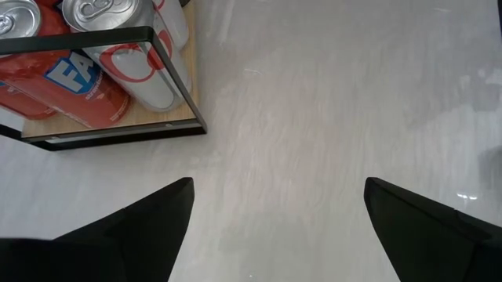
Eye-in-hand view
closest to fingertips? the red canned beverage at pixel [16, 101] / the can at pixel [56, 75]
can
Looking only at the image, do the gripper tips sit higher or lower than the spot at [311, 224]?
higher
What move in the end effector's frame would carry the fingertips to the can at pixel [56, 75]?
15.6 cm left, 3.9 cm up, 9.5 cm forward
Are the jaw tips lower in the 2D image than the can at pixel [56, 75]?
yes
